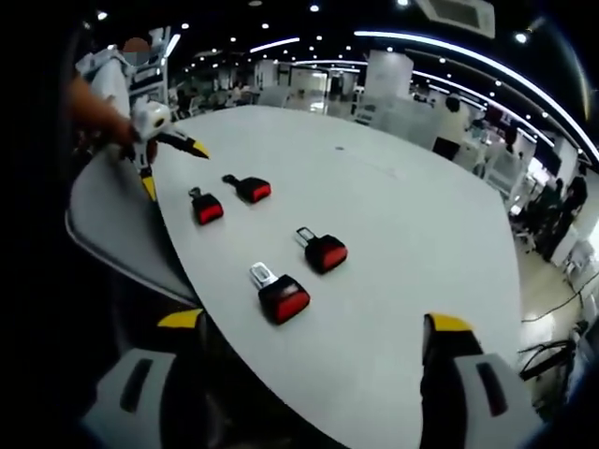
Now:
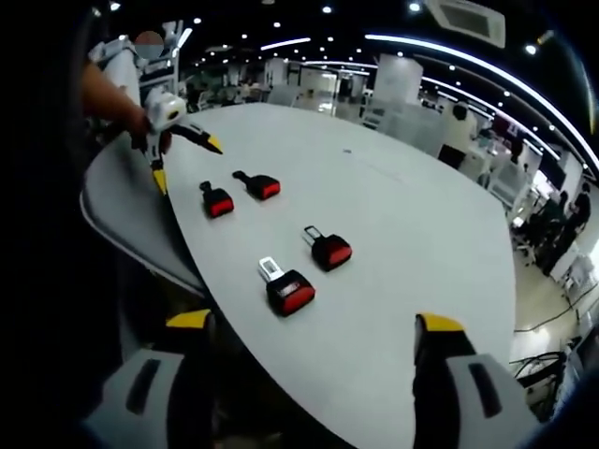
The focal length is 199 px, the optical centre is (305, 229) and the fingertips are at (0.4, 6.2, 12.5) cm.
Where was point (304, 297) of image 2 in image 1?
[299, 303]
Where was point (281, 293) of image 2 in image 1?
[274, 300]
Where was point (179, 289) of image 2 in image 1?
[169, 300]
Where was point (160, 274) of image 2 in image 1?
[149, 287]
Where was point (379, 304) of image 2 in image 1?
[378, 306]
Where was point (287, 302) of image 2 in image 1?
[281, 309]
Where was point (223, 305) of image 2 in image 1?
[215, 315]
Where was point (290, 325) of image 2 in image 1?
[286, 333]
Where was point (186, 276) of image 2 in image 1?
[176, 287]
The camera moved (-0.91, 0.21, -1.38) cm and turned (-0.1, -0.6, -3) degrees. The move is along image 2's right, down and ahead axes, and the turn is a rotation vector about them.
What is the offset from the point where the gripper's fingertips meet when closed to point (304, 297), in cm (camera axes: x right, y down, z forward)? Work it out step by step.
Match in image 1: (299, 303)
Lens distortion: small
Corrected for the turn = (299, 303) rotated by (0.1, 0.6, 3) degrees = (297, 302)
Disparity in x = 297 - 304 = -7 px, too small to triangulate
Estimated depth: about 23.3 cm
Right of the camera: about -0.1 cm
Down from the camera: about 8.3 cm
Offset = (right, down, depth) - fingertips = (-0.1, 8.3, 23.3) - (0.4, 6.2, 12.5) = (-0.5, 2.1, 10.8) cm
Between the fingers? no
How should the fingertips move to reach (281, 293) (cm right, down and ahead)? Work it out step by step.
Match in image 1: (274, 300)
Lens distortion: small
Corrected for the turn = (274, 300) rotated by (0.1, 0.6, 3) degrees = (272, 298)
Disparity in x = 272 - 281 = -9 px, too small to triangulate
Estimated depth: about 22.7 cm
Right of the camera: about -2.9 cm
Down from the camera: about 7.6 cm
Offset = (right, down, depth) - fingertips = (-2.9, 7.6, 22.7) - (0.4, 6.2, 12.5) = (-3.3, 1.4, 10.2) cm
Between the fingers? no
